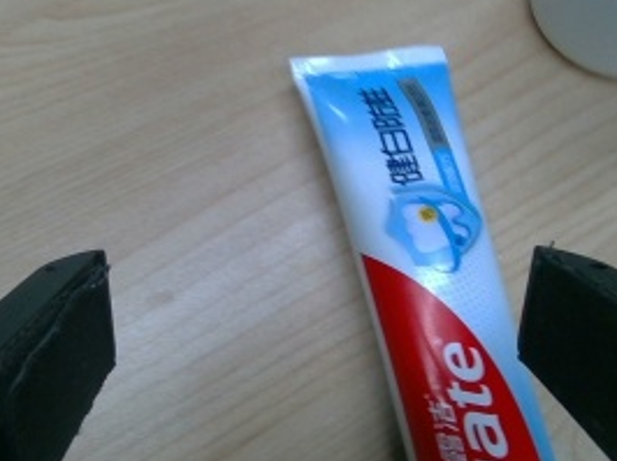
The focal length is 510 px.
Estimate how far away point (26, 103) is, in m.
0.191
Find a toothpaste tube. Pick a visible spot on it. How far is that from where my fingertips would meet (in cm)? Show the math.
Where the fingertips would meet: pixel (307, 279), depth ≈ 11.4 cm
Toothpaste tube: pixel (379, 100), depth ≈ 17.3 cm
Ahead = object depth - fingertip depth = 17.3 - 11.4 = 5.9 cm
Right of the fingertips ≈ 3.0 cm
Down from the fingertips ≈ -5.7 cm
Straight-line distance = √(ahead² + right² + down²) = √(5.9² + 3.0² + (-5.7)²) = 8.7 cm
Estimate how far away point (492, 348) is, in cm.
14.5
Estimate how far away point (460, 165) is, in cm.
16.4
